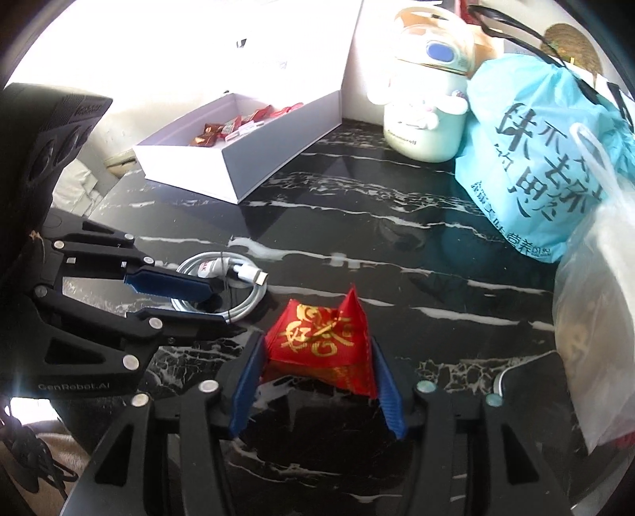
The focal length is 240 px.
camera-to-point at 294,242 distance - 185 mm
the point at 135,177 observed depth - 308 mm
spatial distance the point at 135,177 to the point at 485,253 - 495 mm
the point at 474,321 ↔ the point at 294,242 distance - 143 mm
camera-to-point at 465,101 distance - 145 mm
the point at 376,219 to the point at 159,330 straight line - 173 mm
